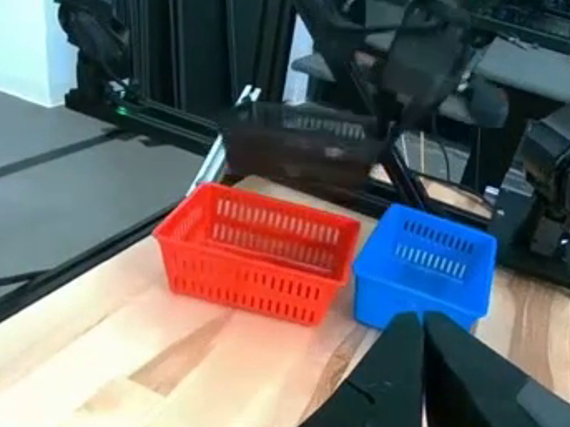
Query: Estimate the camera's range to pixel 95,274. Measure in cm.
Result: around 46.5 centimeters
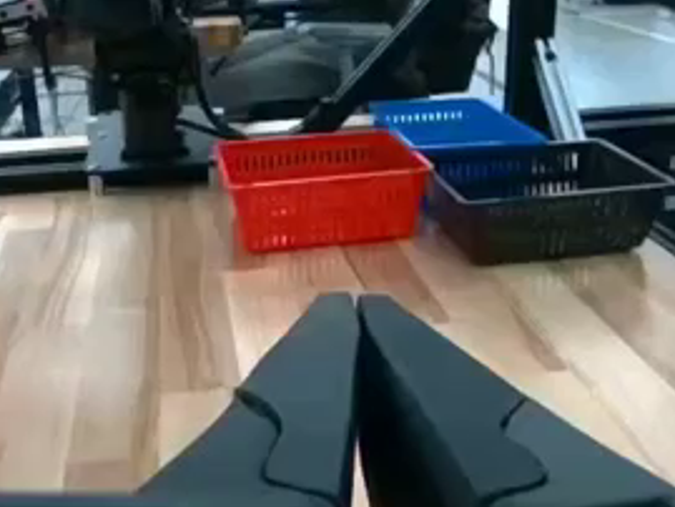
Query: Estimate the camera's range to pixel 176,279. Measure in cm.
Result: around 56.6 centimeters
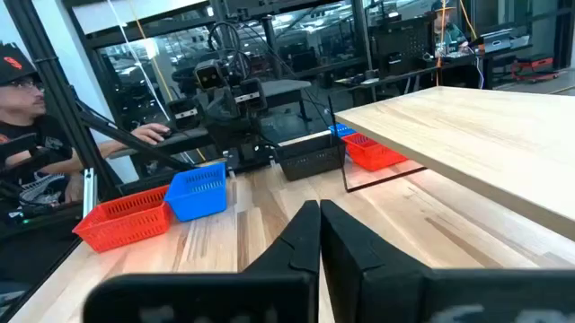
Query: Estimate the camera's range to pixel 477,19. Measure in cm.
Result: around 339.9 centimeters
